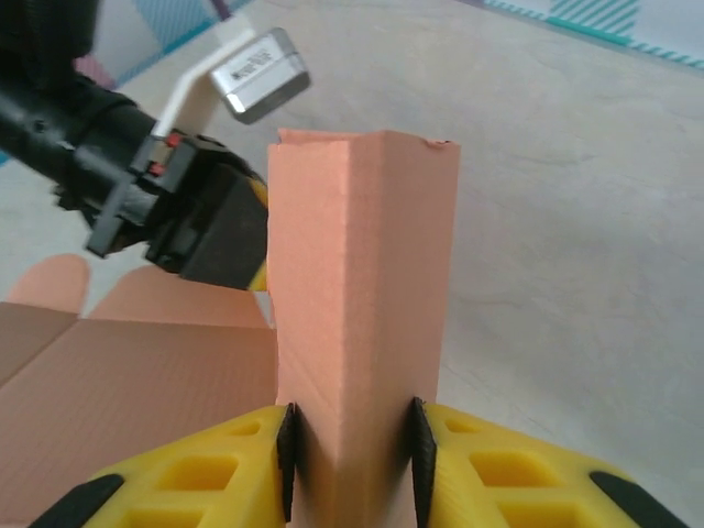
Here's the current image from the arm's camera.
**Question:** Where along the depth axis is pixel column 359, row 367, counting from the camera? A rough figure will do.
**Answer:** ~7 cm

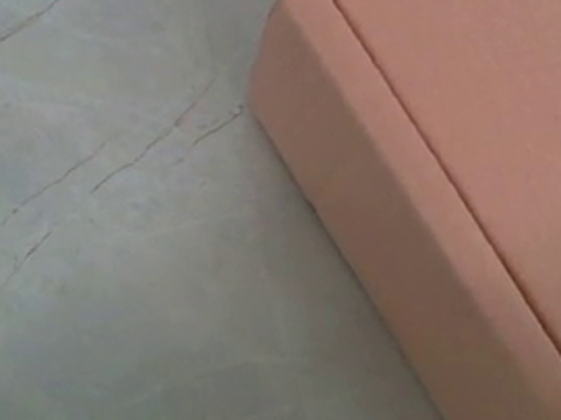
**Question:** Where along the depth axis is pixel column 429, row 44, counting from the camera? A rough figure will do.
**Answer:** ~10 cm

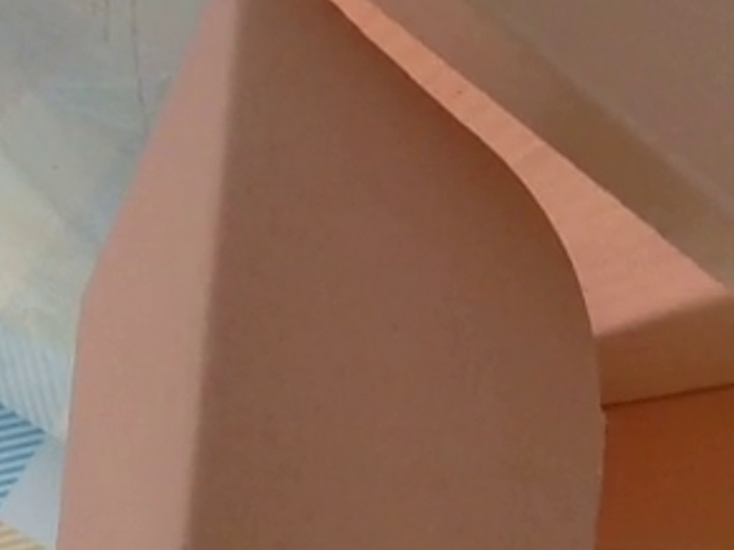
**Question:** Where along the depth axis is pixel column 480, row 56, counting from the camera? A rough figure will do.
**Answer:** ~8 cm

